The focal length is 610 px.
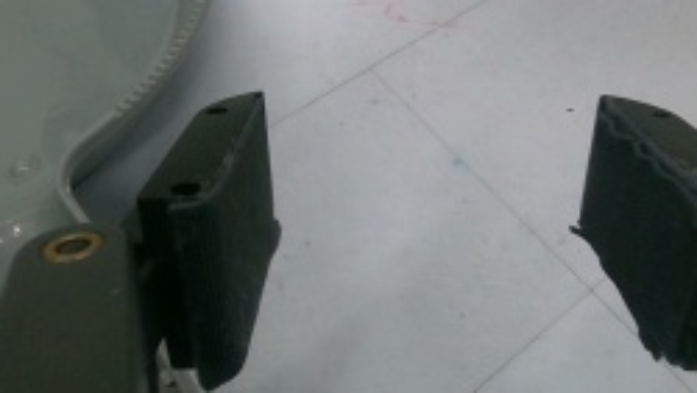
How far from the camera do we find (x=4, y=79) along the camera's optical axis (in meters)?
0.193

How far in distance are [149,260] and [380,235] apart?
0.086 metres

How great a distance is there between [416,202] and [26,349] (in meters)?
0.115

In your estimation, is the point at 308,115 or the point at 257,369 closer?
the point at 257,369

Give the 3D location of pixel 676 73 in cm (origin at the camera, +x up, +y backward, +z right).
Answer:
(3.9, -18.3, 10.3)

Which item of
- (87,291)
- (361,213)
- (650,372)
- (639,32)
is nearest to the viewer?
(87,291)

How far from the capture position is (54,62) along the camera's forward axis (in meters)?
0.195

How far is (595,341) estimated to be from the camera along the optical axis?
0.473ft

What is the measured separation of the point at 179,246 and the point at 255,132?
1.13 inches

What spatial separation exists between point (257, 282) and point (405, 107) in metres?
0.094

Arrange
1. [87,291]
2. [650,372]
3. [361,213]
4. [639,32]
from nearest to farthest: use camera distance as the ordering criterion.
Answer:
[87,291] → [650,372] → [361,213] → [639,32]

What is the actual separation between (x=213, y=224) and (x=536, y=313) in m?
0.097

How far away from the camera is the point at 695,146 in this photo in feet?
0.280

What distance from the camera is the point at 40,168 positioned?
177mm

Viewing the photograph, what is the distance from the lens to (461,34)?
0.639ft

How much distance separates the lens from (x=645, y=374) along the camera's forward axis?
0.139 m

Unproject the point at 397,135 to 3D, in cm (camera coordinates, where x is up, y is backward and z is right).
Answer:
(1.8, -17.6, 1.5)

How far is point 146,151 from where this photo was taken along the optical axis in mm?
177

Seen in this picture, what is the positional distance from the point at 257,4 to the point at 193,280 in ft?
0.473

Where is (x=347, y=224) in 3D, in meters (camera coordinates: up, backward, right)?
(-0.007, -0.163, 0.000)

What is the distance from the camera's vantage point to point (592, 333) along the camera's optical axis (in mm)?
145

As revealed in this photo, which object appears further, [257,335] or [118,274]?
[257,335]
